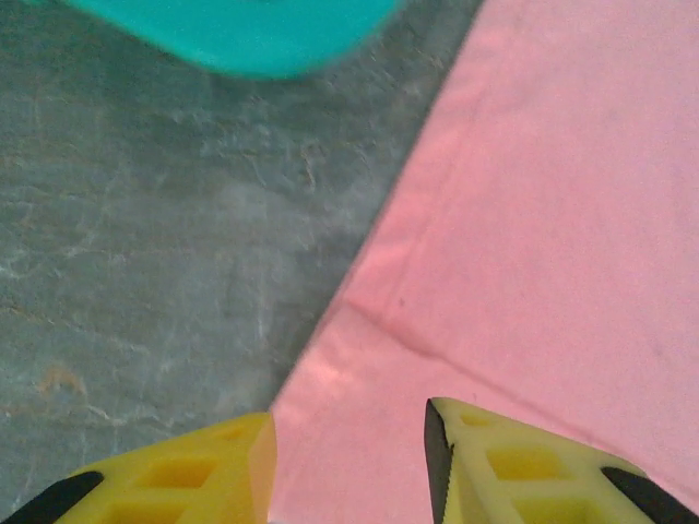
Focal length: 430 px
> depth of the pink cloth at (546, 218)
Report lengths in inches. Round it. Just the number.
7
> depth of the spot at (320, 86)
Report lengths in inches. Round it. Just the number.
7
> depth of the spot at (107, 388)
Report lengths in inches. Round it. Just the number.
7
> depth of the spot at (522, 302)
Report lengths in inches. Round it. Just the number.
7
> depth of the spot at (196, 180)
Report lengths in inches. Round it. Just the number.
7
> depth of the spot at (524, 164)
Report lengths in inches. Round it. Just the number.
7
